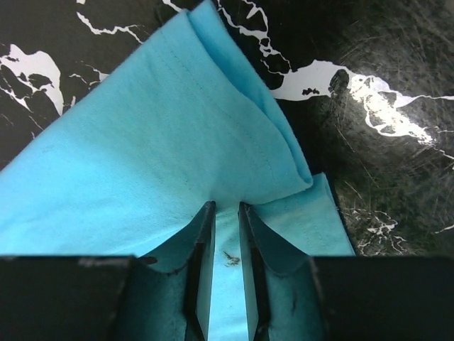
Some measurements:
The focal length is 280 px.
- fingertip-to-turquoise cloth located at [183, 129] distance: 5 cm
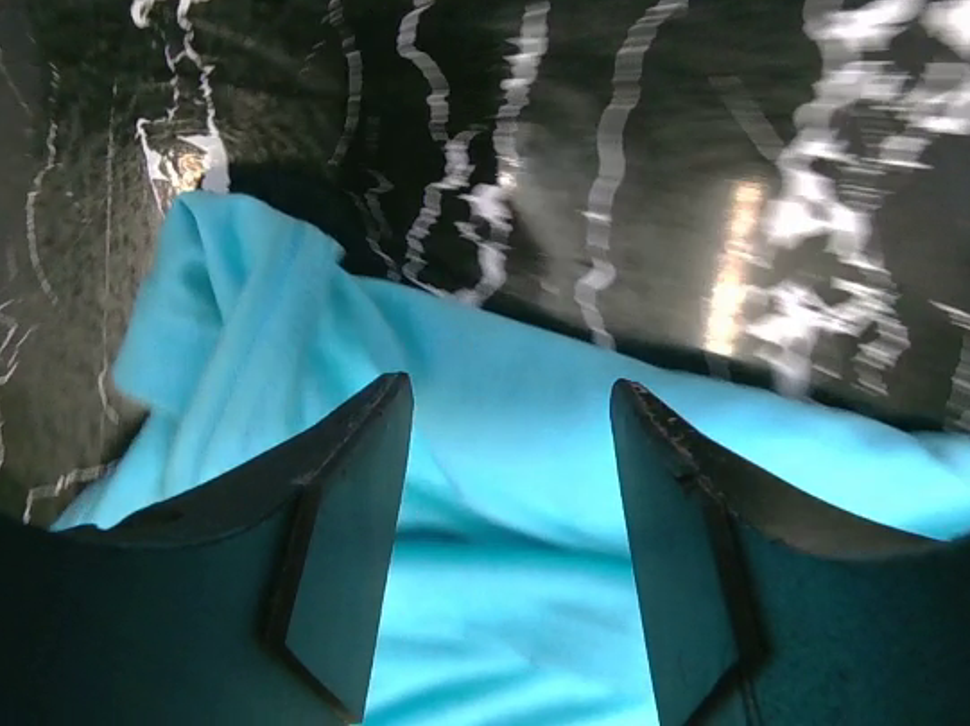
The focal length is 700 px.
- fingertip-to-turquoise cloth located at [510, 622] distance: 9 cm
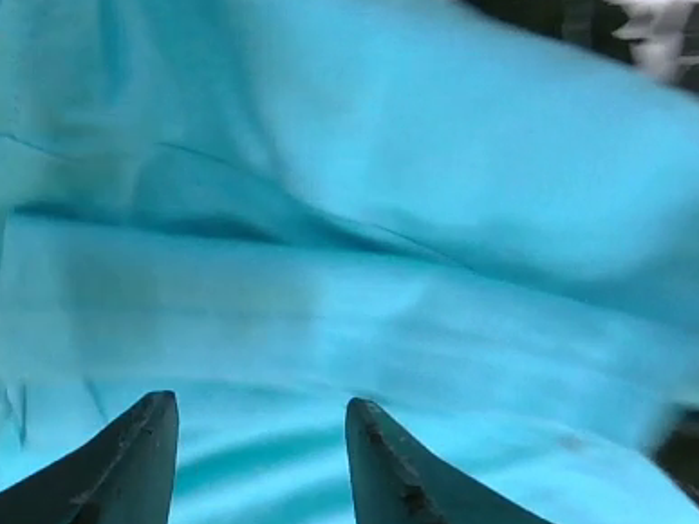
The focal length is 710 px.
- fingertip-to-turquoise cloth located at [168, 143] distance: 6 cm
